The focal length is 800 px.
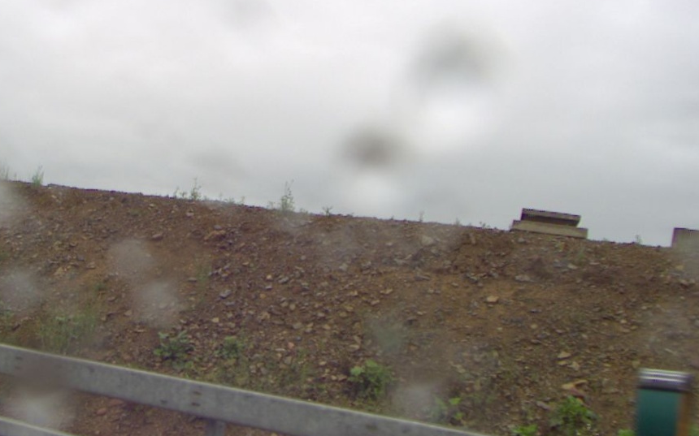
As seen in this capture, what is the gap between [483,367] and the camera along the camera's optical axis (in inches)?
418

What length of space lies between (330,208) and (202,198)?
300cm

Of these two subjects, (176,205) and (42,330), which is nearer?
(42,330)

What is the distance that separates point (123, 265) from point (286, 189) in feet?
11.0

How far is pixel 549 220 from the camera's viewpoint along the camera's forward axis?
583 inches

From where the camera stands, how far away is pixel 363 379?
412 inches

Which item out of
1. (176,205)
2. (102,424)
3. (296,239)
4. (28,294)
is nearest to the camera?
(102,424)

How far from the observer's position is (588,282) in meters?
12.3

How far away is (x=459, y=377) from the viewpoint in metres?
10.2

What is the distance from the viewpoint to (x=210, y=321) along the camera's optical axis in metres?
12.1

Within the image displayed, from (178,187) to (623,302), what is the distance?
894 centimetres

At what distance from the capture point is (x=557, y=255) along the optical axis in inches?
514

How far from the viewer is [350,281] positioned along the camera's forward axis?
506 inches

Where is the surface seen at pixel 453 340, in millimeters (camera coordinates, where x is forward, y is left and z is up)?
(11259, -1389, -1613)

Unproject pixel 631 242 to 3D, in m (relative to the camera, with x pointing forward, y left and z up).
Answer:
(13.66, -4.32, -0.41)

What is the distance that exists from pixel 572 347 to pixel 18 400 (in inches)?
297

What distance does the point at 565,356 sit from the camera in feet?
34.9

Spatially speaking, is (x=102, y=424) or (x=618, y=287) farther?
(x=618, y=287)

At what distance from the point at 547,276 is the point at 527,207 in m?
2.45

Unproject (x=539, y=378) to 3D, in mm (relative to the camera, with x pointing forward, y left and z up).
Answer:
(10308, -2286, -1920)

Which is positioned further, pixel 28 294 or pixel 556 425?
pixel 28 294

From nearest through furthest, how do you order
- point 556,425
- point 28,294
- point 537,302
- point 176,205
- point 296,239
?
point 556,425 → point 537,302 → point 28,294 → point 296,239 → point 176,205

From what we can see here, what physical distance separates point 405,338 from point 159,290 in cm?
437
